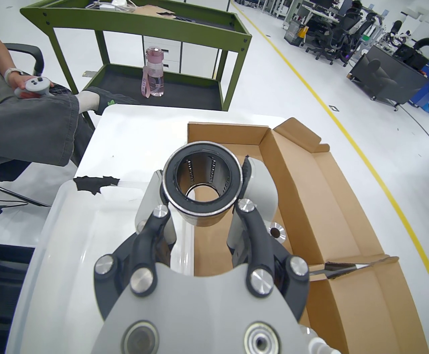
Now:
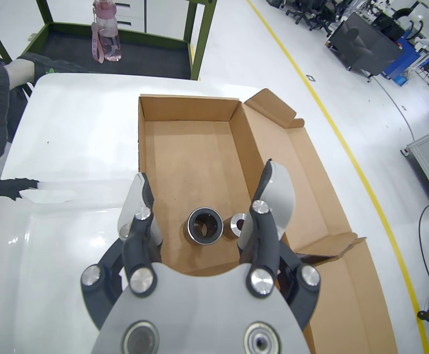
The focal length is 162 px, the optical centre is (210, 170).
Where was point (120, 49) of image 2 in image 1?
[163, 87]
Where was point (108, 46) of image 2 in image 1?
[153, 84]
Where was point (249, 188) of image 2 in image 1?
[279, 204]
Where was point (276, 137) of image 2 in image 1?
[302, 160]
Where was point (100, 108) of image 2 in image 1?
[153, 132]
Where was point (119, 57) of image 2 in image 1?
[162, 93]
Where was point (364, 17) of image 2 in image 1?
[385, 49]
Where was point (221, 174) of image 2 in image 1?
hidden
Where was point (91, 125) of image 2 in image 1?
[146, 145]
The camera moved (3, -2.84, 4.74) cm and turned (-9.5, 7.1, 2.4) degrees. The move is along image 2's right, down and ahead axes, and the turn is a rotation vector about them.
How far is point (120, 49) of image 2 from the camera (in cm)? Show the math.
Match in image 1: (163, 87)
Lens distortion: too large to triangulate
Depth ≈ 67.9 cm
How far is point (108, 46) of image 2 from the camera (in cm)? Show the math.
Match in image 1: (153, 84)
Lens distortion: too large to triangulate
Depth ≈ 62.9 cm
